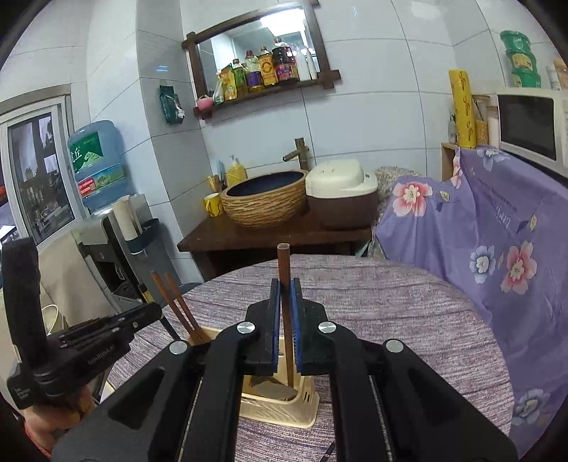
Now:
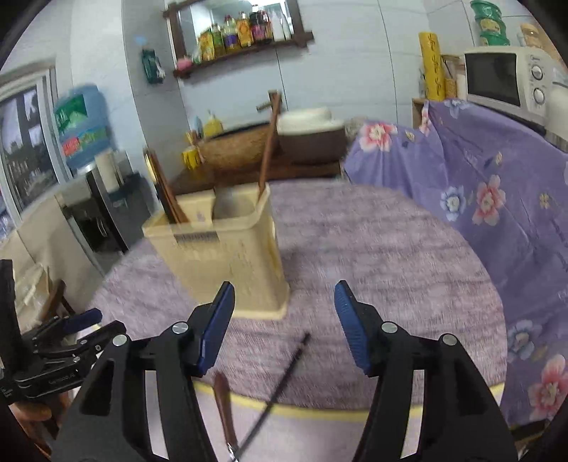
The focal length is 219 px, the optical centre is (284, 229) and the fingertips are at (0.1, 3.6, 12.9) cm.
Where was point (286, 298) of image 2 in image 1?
[315, 411]
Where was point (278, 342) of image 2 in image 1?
[306, 449]
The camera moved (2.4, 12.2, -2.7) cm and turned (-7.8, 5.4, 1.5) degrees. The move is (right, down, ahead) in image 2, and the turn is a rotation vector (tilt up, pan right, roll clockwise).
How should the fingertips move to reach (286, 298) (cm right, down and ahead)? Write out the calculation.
Match in image 1: (315, 411)
Lens distortion: too large to triangulate
Depth ≈ 28.3 cm
Right of the camera ≈ 0.2 cm
Down from the camera ≈ 9.3 cm
Offset = (right, down, depth) - fingertips = (0.2, 9.3, 28.3) - (0.1, 3.6, 12.9) = (0.1, 5.7, 15.4) cm
Between the fingers? no
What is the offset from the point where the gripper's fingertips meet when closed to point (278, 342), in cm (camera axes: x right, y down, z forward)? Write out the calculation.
Match in image 1: (306, 449)
Lens distortion: too large to triangulate
Depth ≈ 23.8 cm
Right of the camera ≈ -0.7 cm
Down from the camera ≈ 13.6 cm
Offset = (right, down, depth) - fingertips = (-0.7, 13.6, 23.8) - (0.1, 3.6, 12.9) = (-0.8, 10.0, 10.9) cm
Between the fingers? no
